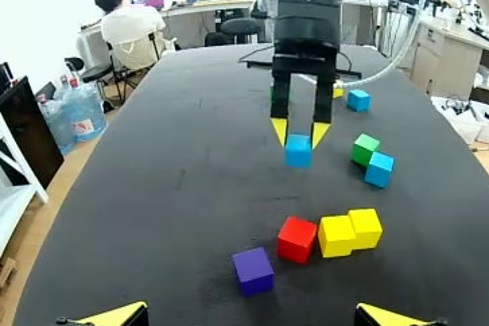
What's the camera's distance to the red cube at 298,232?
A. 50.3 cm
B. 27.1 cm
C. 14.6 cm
B
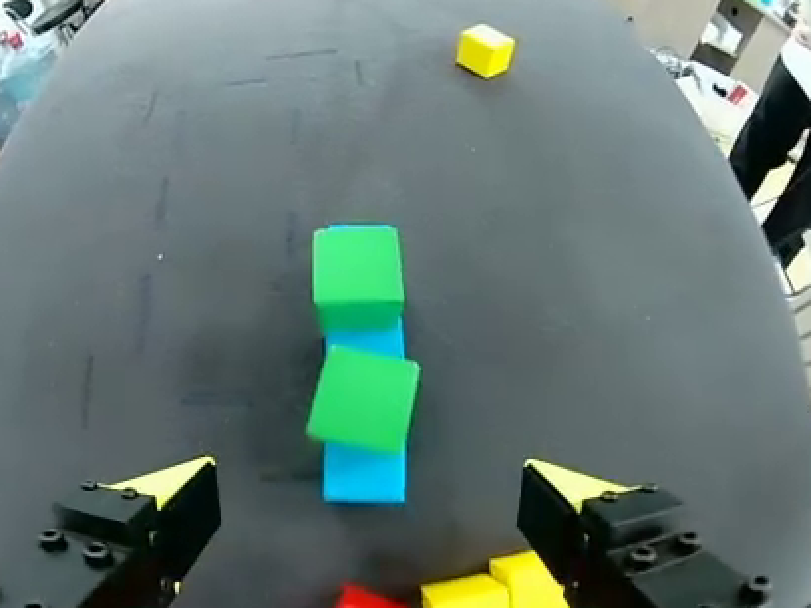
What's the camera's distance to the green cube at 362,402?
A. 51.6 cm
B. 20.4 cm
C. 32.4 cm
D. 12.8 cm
D
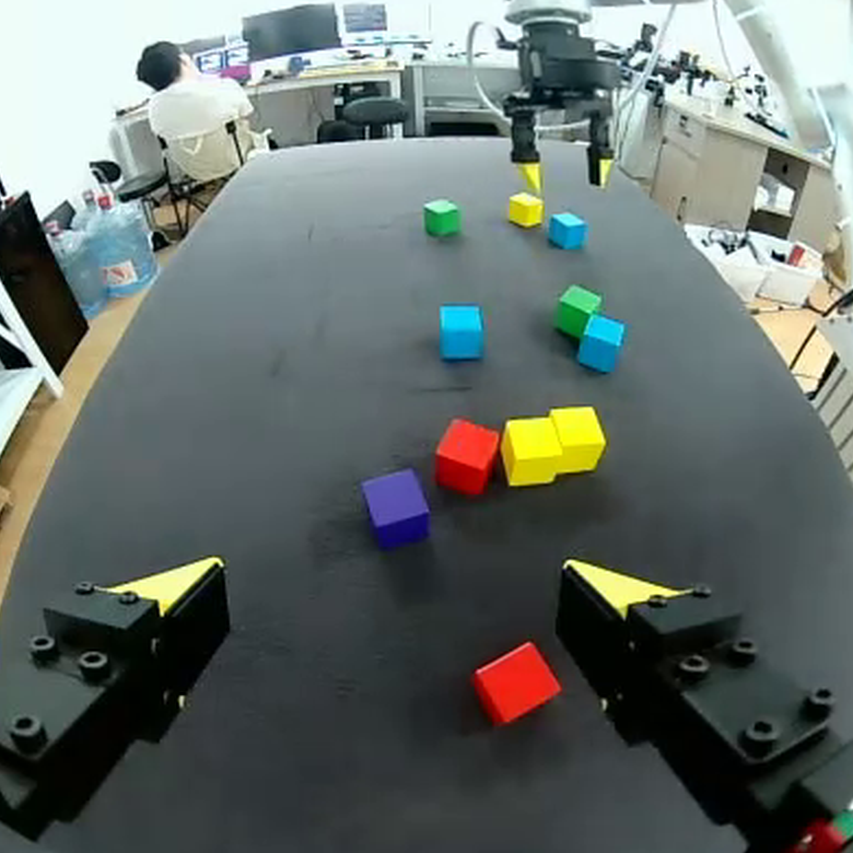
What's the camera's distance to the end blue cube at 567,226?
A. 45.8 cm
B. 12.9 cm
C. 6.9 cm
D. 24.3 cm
A
